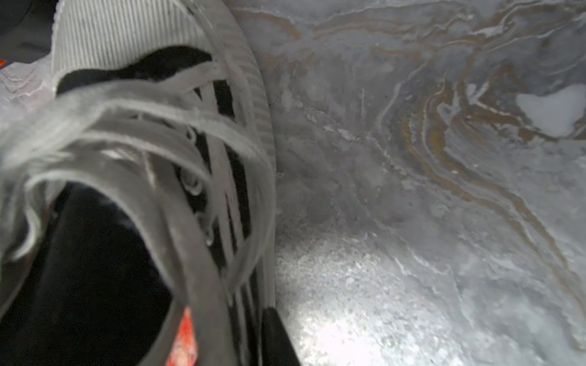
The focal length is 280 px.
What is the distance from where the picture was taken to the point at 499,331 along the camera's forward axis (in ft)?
0.448

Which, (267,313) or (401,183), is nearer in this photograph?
(267,313)

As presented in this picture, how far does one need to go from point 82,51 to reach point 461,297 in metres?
0.207

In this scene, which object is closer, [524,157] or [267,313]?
[267,313]

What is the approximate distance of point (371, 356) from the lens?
0.467 ft

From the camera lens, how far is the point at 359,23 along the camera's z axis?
0.427ft

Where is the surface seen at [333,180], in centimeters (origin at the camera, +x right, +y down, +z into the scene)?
(1.8, -0.2, 13.7)

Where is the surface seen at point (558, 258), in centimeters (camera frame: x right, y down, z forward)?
(10.3, 2.7, 13.2)

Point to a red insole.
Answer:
(175, 359)

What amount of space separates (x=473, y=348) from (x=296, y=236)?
0.278 ft

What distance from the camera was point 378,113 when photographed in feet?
0.436

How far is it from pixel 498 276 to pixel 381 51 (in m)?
0.101

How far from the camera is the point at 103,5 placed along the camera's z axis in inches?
4.53

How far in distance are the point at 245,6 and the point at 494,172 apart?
0.428 ft

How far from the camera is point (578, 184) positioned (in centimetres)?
12.9

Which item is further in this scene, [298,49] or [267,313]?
[298,49]

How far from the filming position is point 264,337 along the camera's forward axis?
0.083 meters

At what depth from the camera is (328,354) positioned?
144 mm
